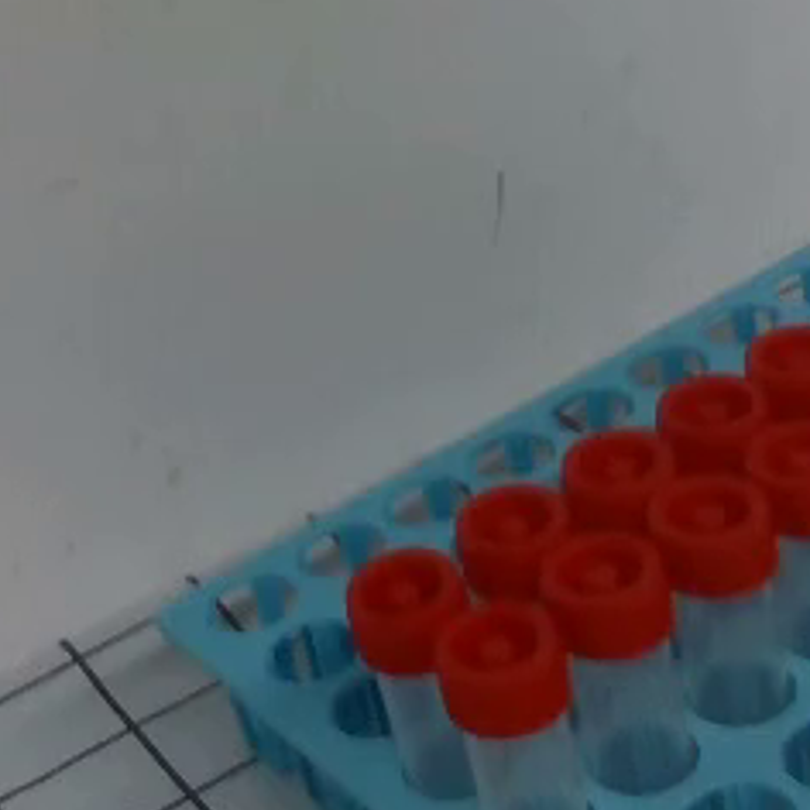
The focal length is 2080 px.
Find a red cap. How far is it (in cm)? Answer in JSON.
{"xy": [502, 667], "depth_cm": 49.0}
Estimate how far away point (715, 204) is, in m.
0.787
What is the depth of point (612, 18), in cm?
74.4
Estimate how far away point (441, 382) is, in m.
0.767
